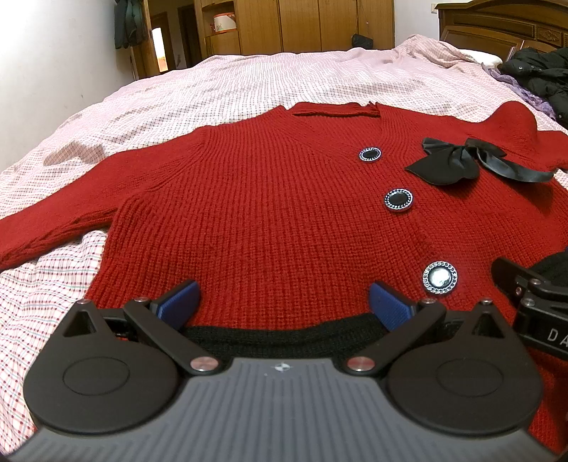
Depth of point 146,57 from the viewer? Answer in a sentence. Along the camera's viewing axis, point 146,57 is 2.405 m out.
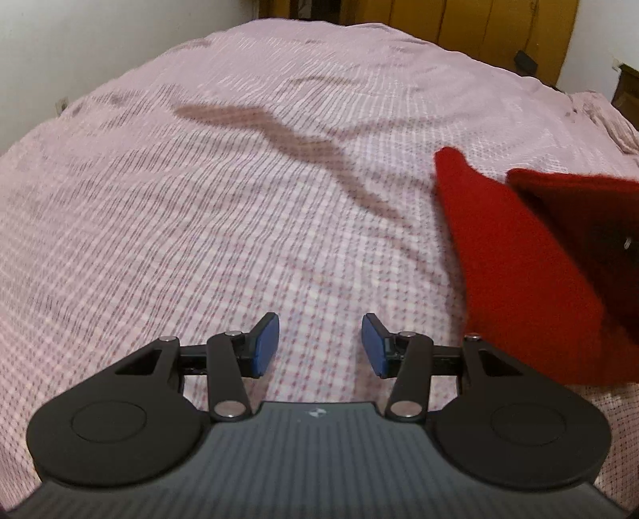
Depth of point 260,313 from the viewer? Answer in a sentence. Along the camera's viewing axis, point 260,313 is 0.173 m out.
